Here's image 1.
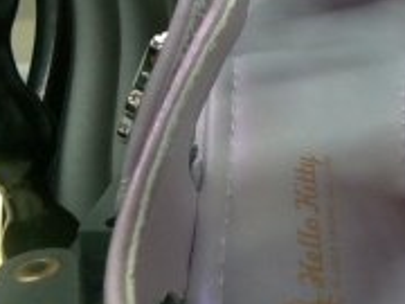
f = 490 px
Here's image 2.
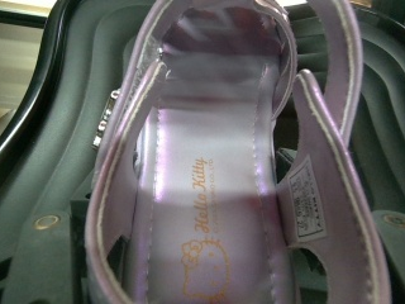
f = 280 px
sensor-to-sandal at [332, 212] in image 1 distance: 0.083 metres
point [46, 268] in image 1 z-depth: 0.068 metres
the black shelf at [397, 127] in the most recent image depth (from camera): 0.189 metres
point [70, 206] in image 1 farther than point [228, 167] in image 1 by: 0.066 metres
